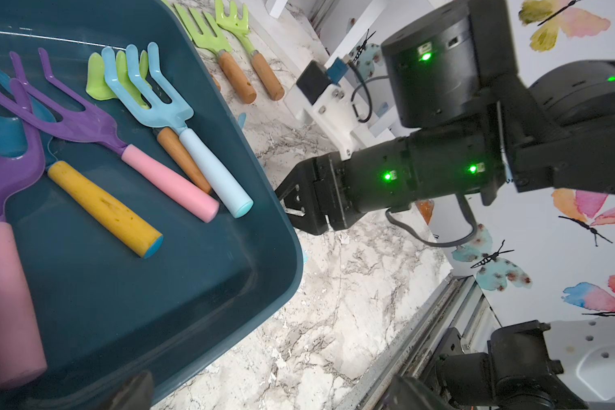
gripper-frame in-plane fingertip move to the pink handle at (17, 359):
Left by 152 mm / down by 51 mm
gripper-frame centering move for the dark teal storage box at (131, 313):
Left by 115 mm / down by 72 mm
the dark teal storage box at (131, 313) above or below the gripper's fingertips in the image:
Above
